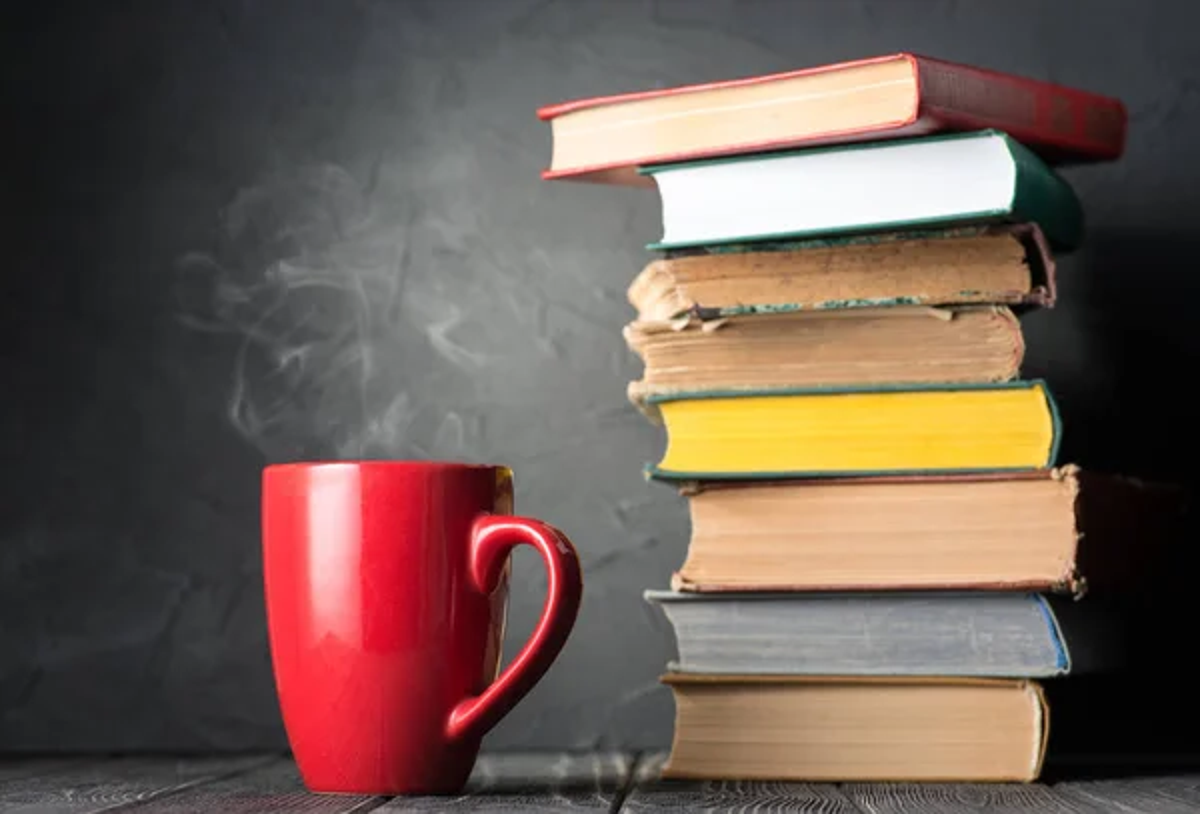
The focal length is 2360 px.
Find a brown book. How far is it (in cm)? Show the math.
Pixel: (929, 531)
Endpoints: (689, 543), (1177, 527)
Size in the image = sqrt((1177 - 689)**2 + (543 - 527)**2) = 488 px
Real size ~ 16.8 cm
Distance from the camera = focal length * real size / size in the image = 2360 * 16.8 / 488 = 81.2 cm
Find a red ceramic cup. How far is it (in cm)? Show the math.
Pixel: (399, 619)
Endpoints: (391, 791), (411, 463)
Size in the image = sqrt((411 - 391)**2 + (791 - 463)**2) = 329 px
Real size ~ 10.4 cm
Distance from the camera = focal length * real size / size in the image = 2360 * 10.4 / 329 = 74.6 cm
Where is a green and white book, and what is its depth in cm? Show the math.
Pixel: (865, 191)
Endpoints: (665, 199), (1069, 187)
Size in the image = sqrt((1069 - 665)**2 + (199 - 187)**2) = 404 px
Real size ~ 14.0 cm
Distance from the camera = focal length * real size / size in the image = 2360 * 14.0 / 404 = 81.8 cm
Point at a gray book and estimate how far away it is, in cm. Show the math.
Pixel: (893, 635)
Endpoints: (673, 627), (1121, 639)
Size in the image = sqrt((1121 - 673)**2 + (639 - 627)**2) = 448 px
Real size ~ 15.3 cm
Distance from the camera = focal length * real size / size in the image = 2360 * 15.3 / 448 = 80.6 cm
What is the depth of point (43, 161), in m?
0.986
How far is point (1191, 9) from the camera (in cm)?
95.4
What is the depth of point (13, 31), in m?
0.991
